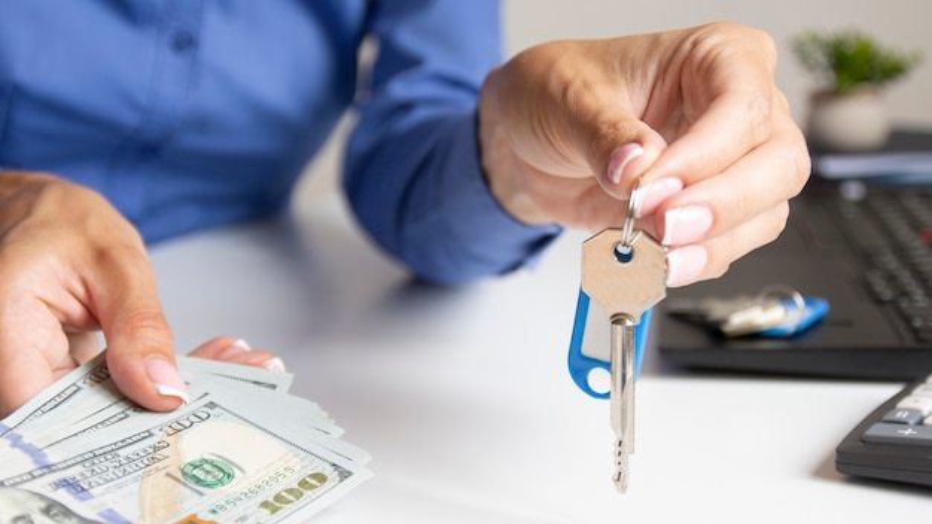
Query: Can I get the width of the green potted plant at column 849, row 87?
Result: approx. 87 millimetres
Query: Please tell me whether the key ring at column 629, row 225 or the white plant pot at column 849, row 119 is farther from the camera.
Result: the white plant pot
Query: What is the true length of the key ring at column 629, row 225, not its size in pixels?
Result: approx. 26 millimetres
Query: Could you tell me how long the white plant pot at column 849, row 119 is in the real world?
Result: approx. 57 millimetres
